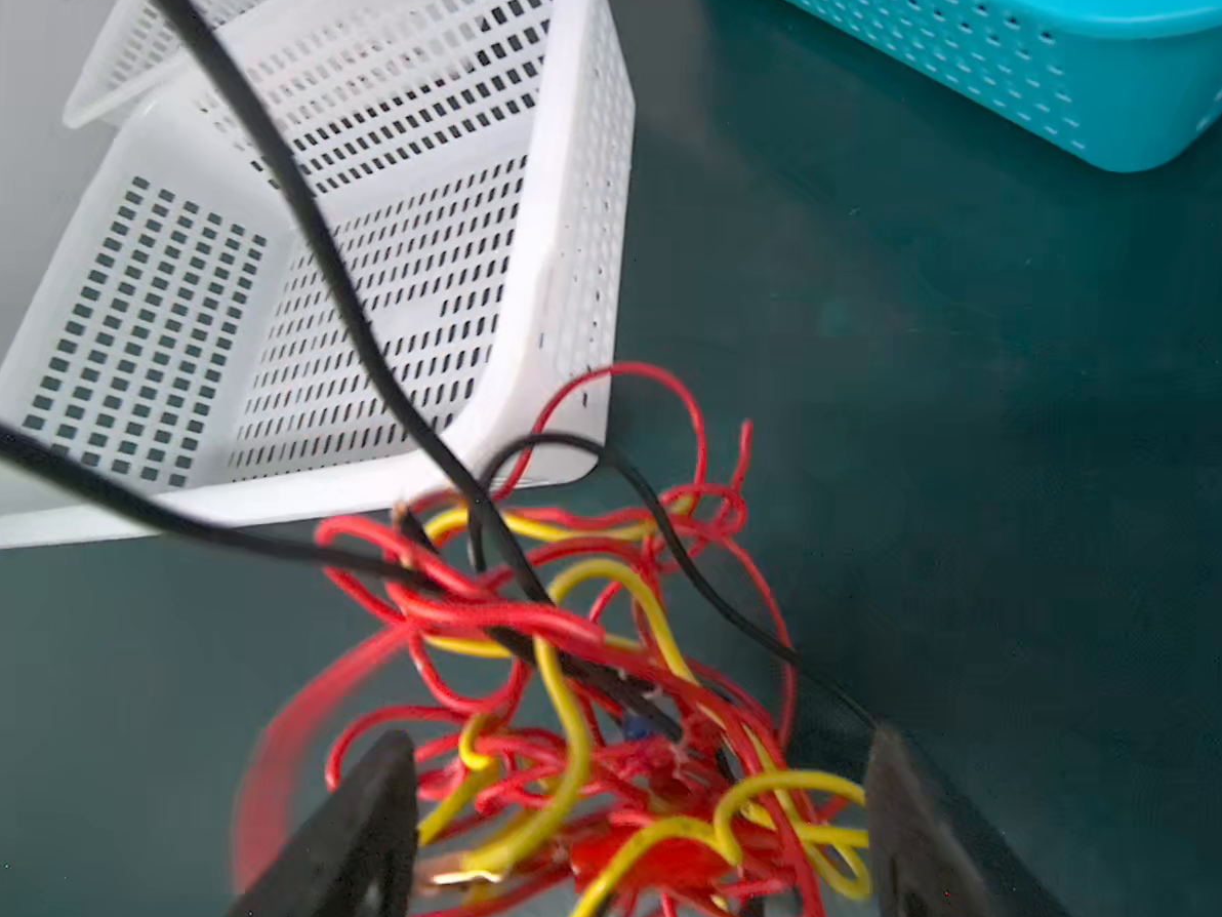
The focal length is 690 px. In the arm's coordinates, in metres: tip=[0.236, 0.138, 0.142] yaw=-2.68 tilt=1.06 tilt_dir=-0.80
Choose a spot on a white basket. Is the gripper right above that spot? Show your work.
White basket: at (438, 70)
Going straight down, the gripper lands at: (792, 783)
Offset right in the image ≈ -0.162 m
Offset up in the image ≈ 0.315 m
Image right, in the arm's axes = (cos(yaw), sin(yaw)) = (cos(-2.68), sin(-2.68)) = (-0.895, -0.445)
Image up, in the arm's axes = (-sin(yaw), cos(yaw)) = (0.445, -0.895)
Move = offset right × image right + offset up × image up = -0.162 × (-0.895, -0.445) + 0.315 × (0.445, -0.895) = (0.285, -0.210) m
Target = tip + move = (0.236, 0.138) + (0.285, -0.210) = (0.521, -0.072) m
Distance to move = √(0.285² + (-0.210)²) = 0.354 m
Lined up (within 0.02 m)? 0.354 ≥ 0.02, so no
